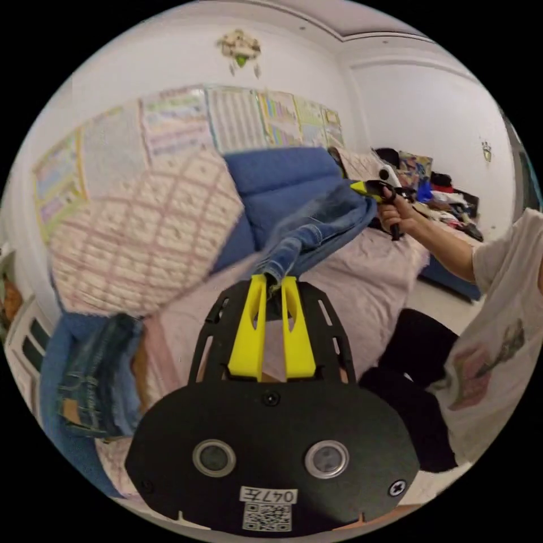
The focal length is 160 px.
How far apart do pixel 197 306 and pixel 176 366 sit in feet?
1.066

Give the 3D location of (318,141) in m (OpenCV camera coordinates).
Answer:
(0.638, -1.911, 1.746)

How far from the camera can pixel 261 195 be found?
104.6 centimetres

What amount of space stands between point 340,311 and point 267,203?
0.848 metres

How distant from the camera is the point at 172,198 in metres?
0.697

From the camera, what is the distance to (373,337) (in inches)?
19.66

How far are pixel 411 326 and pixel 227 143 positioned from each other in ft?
6.237

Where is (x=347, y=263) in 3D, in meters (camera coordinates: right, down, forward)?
(0.414, -0.066, 0.843)

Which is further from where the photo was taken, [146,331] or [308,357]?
[146,331]

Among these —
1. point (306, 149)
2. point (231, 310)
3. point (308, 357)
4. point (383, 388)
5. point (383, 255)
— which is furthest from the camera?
point (306, 149)

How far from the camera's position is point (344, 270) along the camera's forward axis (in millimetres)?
803

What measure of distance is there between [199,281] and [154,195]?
554 millimetres

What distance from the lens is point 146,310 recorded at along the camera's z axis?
2.280ft

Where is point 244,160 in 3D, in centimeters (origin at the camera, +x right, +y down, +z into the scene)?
(-21.7, -83.1, 96.4)

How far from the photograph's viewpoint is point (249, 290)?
102mm

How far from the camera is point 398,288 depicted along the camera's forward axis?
652 millimetres

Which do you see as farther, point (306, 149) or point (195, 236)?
point (306, 149)

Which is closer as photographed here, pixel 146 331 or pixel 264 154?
pixel 146 331

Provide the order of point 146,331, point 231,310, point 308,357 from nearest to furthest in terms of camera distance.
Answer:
point 308,357
point 231,310
point 146,331

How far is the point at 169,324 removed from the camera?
666 mm

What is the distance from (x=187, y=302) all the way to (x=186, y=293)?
78mm

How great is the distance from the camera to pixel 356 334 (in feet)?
1.689

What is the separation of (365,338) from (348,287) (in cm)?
27.0
